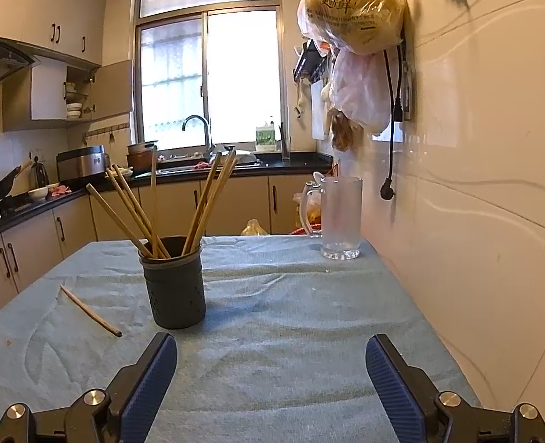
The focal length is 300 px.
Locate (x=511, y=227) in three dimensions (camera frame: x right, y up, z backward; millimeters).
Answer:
(329, 3, -318)

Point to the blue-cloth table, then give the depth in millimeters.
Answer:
(301,334), 341 millimeters

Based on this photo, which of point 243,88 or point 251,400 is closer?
point 251,400

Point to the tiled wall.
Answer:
(520, 163)

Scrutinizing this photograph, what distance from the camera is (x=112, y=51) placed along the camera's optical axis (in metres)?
1.843

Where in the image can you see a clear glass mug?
(340, 217)

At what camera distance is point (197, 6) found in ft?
6.164

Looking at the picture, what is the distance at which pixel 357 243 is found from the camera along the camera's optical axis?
1.870 feet

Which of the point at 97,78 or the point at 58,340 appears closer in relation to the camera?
the point at 58,340

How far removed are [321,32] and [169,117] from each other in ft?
5.922

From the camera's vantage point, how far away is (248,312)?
39.5 cm

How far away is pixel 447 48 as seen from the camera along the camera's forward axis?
1.368 feet

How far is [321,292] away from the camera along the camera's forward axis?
44.2 centimetres

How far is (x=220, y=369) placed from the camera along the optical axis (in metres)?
0.284

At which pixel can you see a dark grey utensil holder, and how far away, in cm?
(174, 283), 33.8 cm

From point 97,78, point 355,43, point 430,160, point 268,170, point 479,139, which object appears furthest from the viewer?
point 97,78

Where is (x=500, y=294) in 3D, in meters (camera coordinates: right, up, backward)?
(0.333, -0.094, -0.333)

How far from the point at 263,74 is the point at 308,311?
206.6cm

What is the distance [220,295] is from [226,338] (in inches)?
4.27

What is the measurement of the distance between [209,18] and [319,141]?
133.0 cm

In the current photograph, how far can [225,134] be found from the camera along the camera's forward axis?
2.151m
